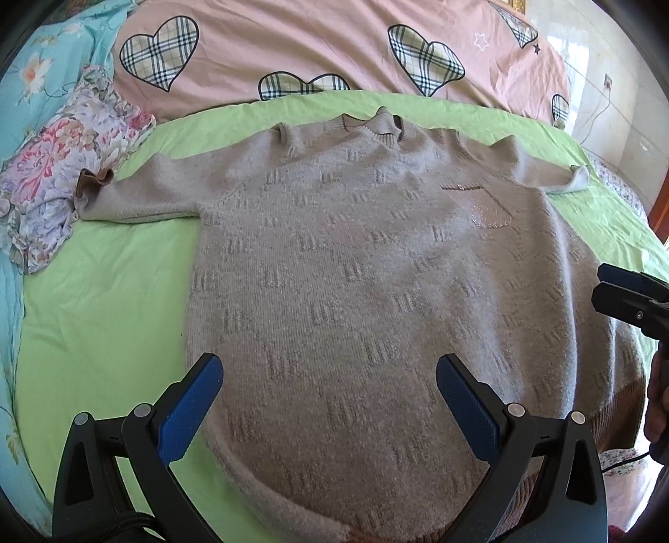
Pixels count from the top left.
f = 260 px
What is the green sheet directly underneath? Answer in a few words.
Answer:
A greyish-brown knitted sweater
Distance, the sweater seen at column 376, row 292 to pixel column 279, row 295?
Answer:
Roughly 7.5 centimeters.
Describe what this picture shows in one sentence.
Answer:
A greyish-brown knitted sweater is spread out on a light green sheet, with pink heart-patterned fabric behind it, floral fabric at the left, and black gripper jaws with blue pads in the foreground.
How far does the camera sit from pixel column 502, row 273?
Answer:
Roughly 21.8 centimeters.
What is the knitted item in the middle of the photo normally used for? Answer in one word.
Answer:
Wearing
